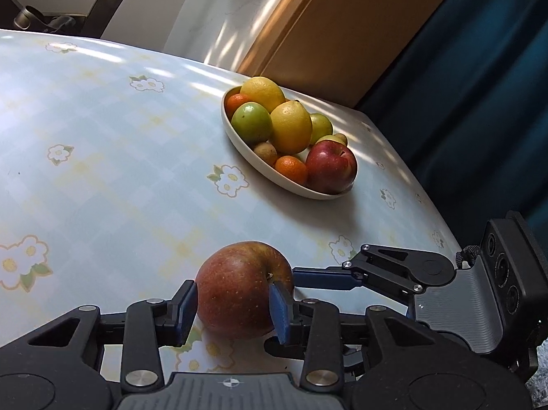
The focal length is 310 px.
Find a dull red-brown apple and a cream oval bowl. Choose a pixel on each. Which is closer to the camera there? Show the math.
Dull red-brown apple: pixel (243, 290), depth ≈ 15.6 cm
Cream oval bowl: pixel (253, 161), depth ≈ 30.6 cm
Depths: 15.6 < 30.6
Closer: dull red-brown apple
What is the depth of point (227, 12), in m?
0.65
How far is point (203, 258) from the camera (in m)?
0.23
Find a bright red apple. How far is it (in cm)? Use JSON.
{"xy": [330, 167], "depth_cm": 31.3}
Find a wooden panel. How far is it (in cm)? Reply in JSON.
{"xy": [339, 12], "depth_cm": 45.8}
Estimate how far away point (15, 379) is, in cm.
5.0
